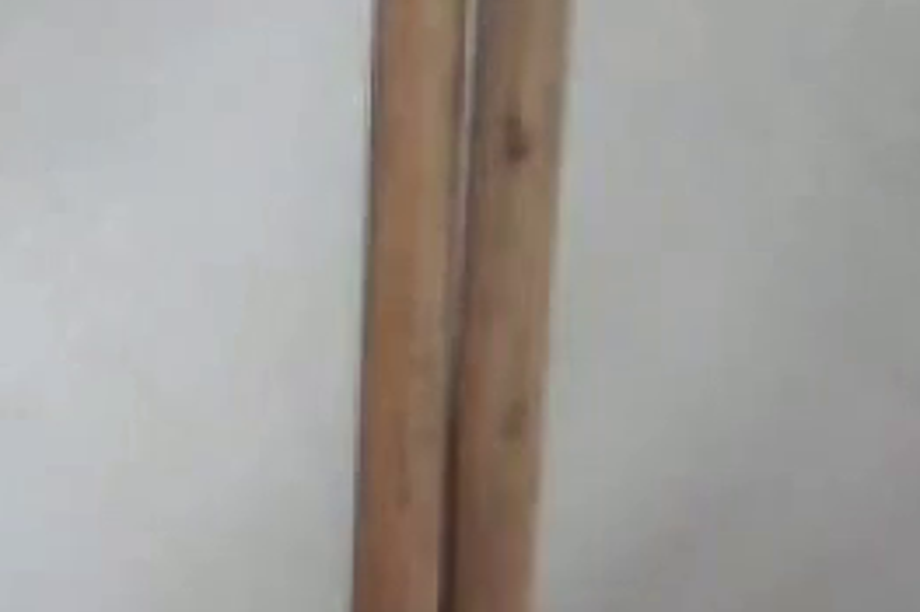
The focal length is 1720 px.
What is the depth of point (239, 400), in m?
0.218
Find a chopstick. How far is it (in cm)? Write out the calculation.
Pixel: (456, 326)
Endpoints: (359, 582), (533, 591)
Apparent size = √((533 - 359)² + (591 - 582)²) = 174 px
Real size ≈ 1.2 cm
Distance = focal length · real size / apparent size = 1720 · 1.2 / 174 = 11.9 cm
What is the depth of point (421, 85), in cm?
11.0
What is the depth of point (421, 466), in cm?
11.2
